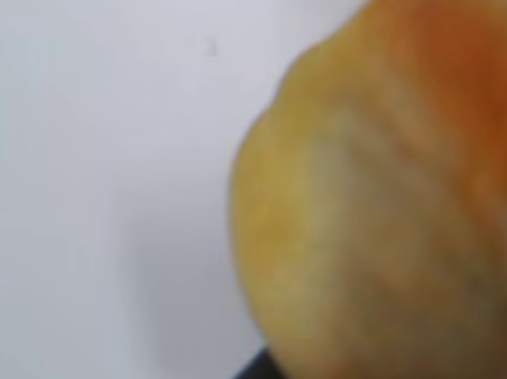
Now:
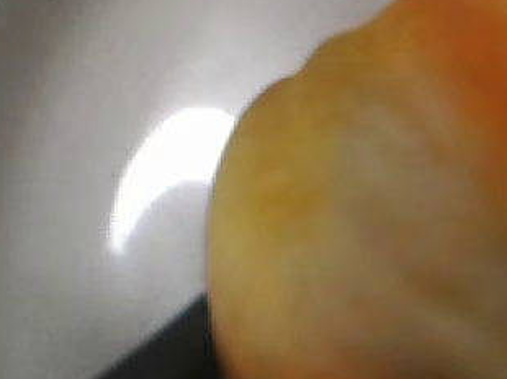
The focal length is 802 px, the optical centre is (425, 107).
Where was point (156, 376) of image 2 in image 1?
on the gripper
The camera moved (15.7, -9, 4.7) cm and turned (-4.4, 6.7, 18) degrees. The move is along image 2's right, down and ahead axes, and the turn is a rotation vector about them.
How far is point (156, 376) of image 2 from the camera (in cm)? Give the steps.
Match in image 1: it moves with the camera, so can't triangulate
Depth ≈ 8.5 cm
